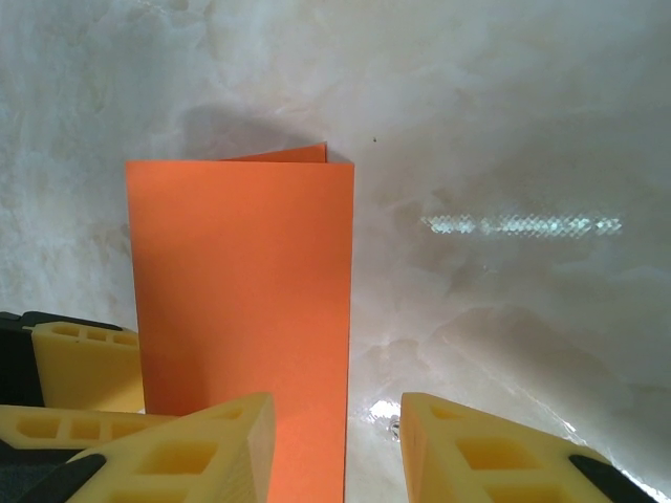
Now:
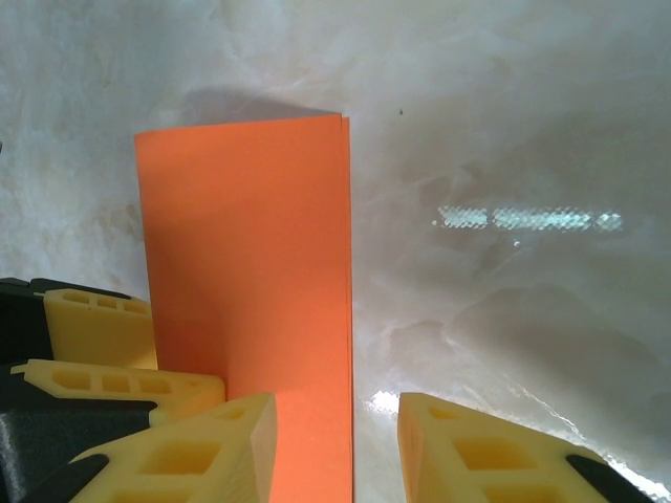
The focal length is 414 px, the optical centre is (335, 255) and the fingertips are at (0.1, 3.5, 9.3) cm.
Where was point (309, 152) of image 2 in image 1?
[289, 178]
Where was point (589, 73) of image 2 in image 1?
[544, 107]
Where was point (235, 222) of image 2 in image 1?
[220, 246]
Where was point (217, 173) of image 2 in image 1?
[202, 199]
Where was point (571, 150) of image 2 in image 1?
[531, 177]
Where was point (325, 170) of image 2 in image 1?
[305, 195]
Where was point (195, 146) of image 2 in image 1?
[180, 173]
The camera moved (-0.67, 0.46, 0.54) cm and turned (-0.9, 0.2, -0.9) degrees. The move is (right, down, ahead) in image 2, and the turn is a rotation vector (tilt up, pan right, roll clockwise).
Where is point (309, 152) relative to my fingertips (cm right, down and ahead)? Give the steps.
Match in image 1: (289, 178)
Lens distortion: small
With the camera's turn undone = (289, 178) rotated by (0.9, -0.2, 0.9) degrees = (289, 170)
Shift in x = 289 - 309 = -20 px
Pixels from centre = 289 - 335 = -46 px
Depth = (focal length * move right - pixels from centre * move ahead) / shift = (414 * (-0.67) - (-46) * 0.54) / (-20) = (-277.38 - (-24.84)) / (-20) = -252.54 / (-20) = 12.6 cm
Right of the camera = (x - centre x) * depth / focal length = (309 - 335) * 12.6 / 414 = -0.8 cm
Down from the camera = (y - centre y) * depth / focal length = (152 - 255) * 12.6 / 414 = -3.1 cm
From the fingertips = (right, down, depth) - fingertips = (-0.8, -3.1, 12.6) - (0.1, 3.5, 9.3) = (-0.9, -6.6, 3.3) cm
Would closing now pinch that exact spot? no
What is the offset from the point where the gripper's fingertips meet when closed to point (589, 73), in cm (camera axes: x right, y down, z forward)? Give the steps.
Match in image 1: (544, 107)
Lens distortion: small
With the camera's turn undone = (544, 107) rotated by (0.9, -0.2, 0.9) degrees = (546, 103)
Shift in x = 546 - 589 = -43 px
Pixels from centre = 546 - 335 = 211 px
Depth = (focal length * move right - pixels from centre * move ahead) / shift = (414 * (-0.67) - 211 * 0.54) / (-43) = (-277.38 - 113.94) / (-43) = -391.32 / (-43) = 9.1 cm
Right of the camera ≈ 5.7 cm
Down from the camera ≈ -4.1 cm
From the fingertips = (right, down, depth) - fingertips = (5.7, -4.1, 9.1) - (0.1, 3.5, 9.3) = (5.6, -7.6, -0.2) cm
Would closing now pinch that exact spot? no
